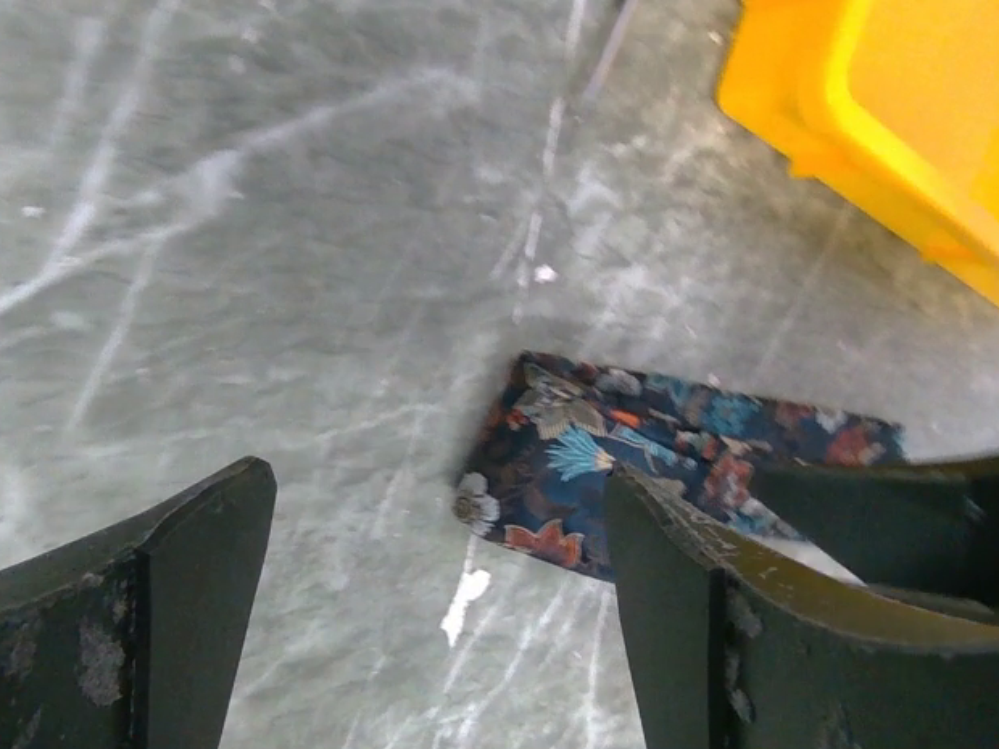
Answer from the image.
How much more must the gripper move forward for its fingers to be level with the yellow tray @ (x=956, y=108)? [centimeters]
Approx. 27.5 centimeters
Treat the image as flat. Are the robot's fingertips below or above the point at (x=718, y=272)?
Below
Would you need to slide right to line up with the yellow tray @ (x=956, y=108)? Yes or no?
Yes
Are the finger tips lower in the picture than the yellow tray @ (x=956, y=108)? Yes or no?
Yes
